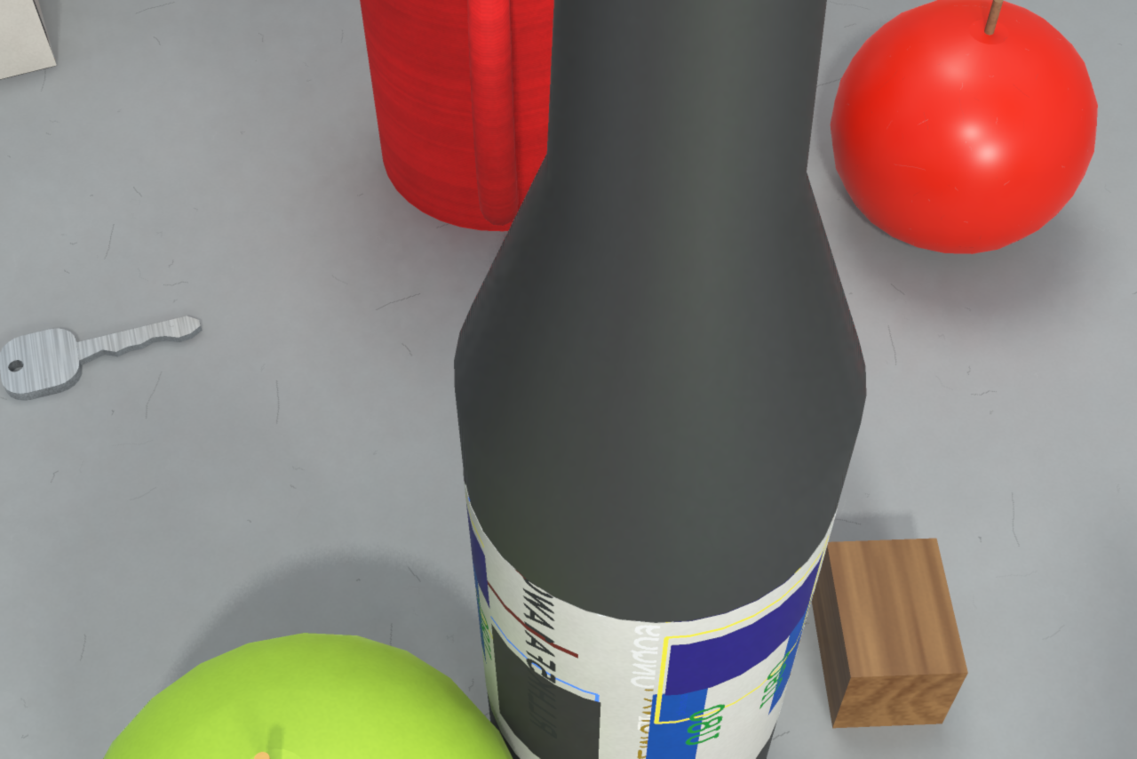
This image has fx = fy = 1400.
> Along the viewing direction, how far away is the block near x=886, y=634? Roughly is fine. Don't use digits.
thirty centimetres
> Can you tell how far the key near x=66, y=356 is from the camera? Roughly is fine. Don't use digits.
thirty-eight centimetres
> Depth to the surface at x=1, y=715, please. Roughly is fine. Don't use digits.
thirty-two centimetres
> Depth to the surface at x=770, y=693, please. Roughly is fine. Don't use digits.
twenty-five centimetres
> Is distance camera to the mug near x=440, y=102 smaller than 50 centimetres? Reply YES or NO.
YES
> How far away does the surface at x=93, y=731 sit from the point where this was shot? Roughly is fine. Don't use digits.
thirty-two centimetres
> Report the depth value at the surface at x=1079, y=181. Roughly is fine. Don't use digits.
thirty-eight centimetres
> Does the camera see the surface at x=1085, y=222 from a shorter distance than the surface at x=499, y=579? Reply YES or NO.
NO
